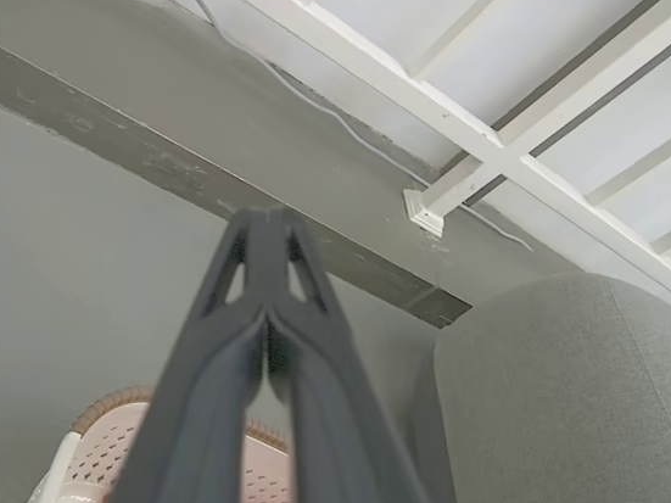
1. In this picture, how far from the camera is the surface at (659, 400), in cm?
~56.9 centimeters.
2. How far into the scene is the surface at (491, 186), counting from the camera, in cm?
~119.8 centimeters.
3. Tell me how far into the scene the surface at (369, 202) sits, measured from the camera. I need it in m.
~0.927 meters.
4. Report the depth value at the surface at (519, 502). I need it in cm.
~58.4 centimeters.
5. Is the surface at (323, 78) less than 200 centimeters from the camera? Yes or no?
Yes.
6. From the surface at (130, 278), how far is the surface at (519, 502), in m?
~0.438 meters.
